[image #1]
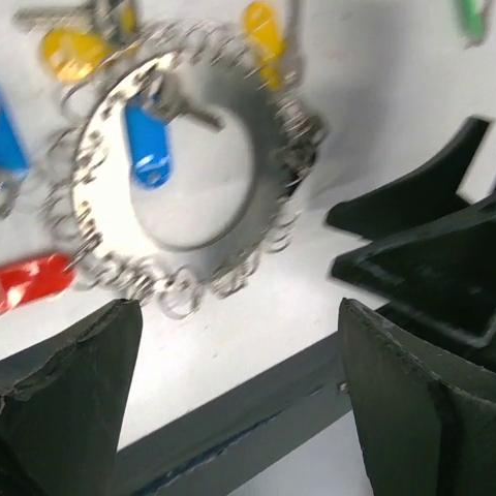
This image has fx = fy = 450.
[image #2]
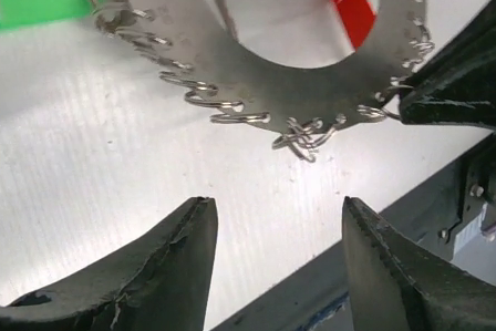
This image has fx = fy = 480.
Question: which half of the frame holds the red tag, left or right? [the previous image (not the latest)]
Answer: left

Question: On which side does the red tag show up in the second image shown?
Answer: right

